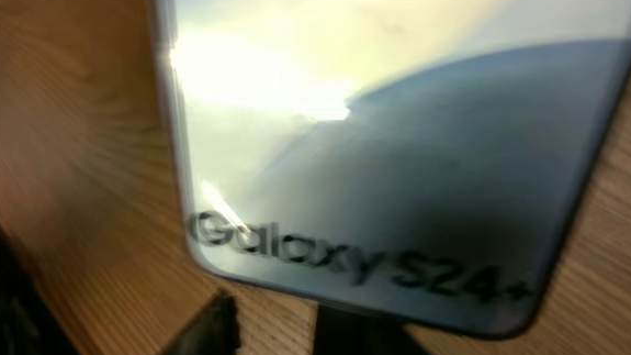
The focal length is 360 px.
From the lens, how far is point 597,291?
16.5 centimetres

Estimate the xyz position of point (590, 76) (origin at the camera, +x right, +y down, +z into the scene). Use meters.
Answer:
(0.037, -0.013, 0.048)

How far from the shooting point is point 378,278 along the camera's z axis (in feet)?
0.224

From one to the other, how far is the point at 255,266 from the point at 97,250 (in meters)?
0.285

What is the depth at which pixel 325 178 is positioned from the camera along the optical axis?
6.3 centimetres

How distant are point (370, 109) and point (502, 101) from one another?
0.062ft

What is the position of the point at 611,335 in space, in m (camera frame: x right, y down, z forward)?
(0.133, 0.071, 0.162)

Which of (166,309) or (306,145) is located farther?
(166,309)

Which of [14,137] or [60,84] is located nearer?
[60,84]

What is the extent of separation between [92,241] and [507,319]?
1.075 ft

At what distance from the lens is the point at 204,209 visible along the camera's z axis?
0.240 ft

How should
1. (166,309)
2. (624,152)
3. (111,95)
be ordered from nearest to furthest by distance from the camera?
(624,152) < (166,309) < (111,95)

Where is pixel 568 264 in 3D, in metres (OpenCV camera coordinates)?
(0.119, 0.041, 0.170)

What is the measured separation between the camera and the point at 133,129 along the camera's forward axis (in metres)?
0.291

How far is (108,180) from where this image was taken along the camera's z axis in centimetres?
29.8

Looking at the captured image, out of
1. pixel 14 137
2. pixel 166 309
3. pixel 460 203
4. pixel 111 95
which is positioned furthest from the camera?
pixel 14 137

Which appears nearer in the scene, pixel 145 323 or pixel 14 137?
pixel 145 323

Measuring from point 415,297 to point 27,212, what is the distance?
1.337 ft

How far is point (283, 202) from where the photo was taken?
2.64 inches

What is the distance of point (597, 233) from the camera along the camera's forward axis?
0.547 ft

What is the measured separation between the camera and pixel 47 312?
1.040 feet

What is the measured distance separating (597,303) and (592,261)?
0.063 ft
